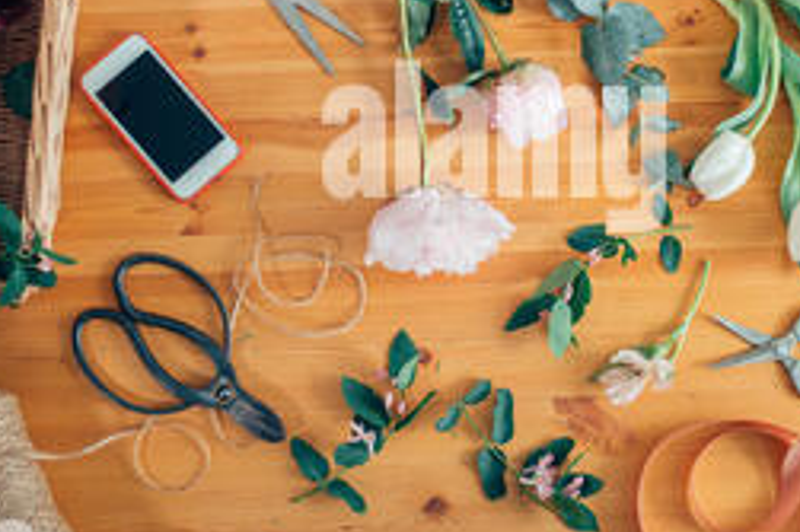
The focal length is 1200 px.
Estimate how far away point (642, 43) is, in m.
0.967
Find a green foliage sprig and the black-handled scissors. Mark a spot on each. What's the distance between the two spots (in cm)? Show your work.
Green foliage sprig: pixel (597, 14), depth ~ 95.9 cm
Black-handled scissors: pixel (176, 326), depth ~ 94.8 cm
Offset in the image plane ~ 41.4 cm
Depth offset = 95.9 - 94.8 = 1.1 cm
Distance = sqrt(offset in the image plane**2 + depth offset**2) = sqrt(41.4**2 + 1.1**2) = 41.4 cm
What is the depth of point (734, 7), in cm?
98.4
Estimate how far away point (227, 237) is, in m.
0.967
